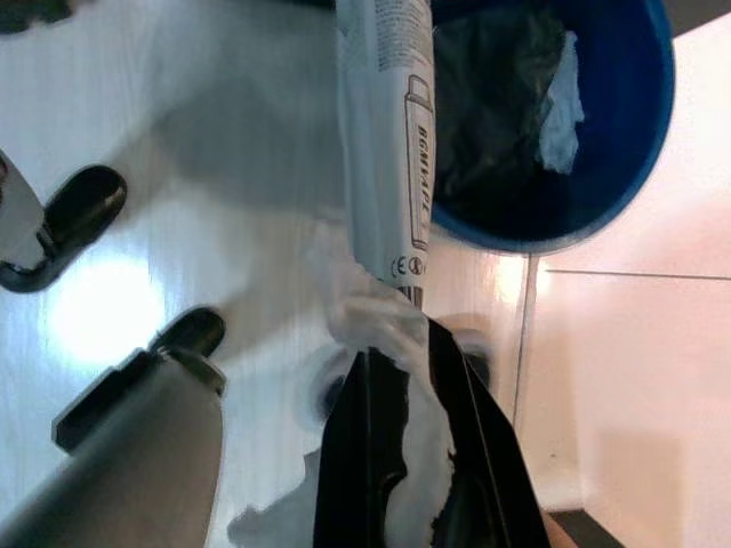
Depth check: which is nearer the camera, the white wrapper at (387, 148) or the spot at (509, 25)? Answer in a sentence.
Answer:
The white wrapper at (387, 148) is the nearer one.
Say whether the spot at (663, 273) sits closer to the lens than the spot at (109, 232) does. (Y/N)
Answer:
N
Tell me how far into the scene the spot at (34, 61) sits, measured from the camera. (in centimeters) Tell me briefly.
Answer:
Estimated at 56.0 cm.
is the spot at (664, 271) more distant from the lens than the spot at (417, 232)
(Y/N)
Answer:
Y
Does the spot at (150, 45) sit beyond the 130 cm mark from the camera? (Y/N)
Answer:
N
